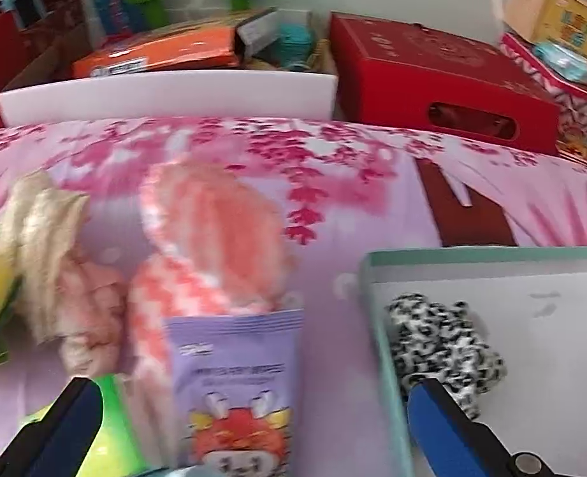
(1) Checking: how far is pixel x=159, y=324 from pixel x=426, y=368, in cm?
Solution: ~14.0 cm.
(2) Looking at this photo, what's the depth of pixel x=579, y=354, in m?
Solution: ~0.228 m.
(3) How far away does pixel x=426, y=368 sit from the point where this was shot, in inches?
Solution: ~7.5 in.
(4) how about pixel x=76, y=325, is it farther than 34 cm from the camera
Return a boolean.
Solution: False
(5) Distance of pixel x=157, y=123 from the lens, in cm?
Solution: ~37.8 cm.
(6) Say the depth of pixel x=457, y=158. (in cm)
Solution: ~38.0 cm.
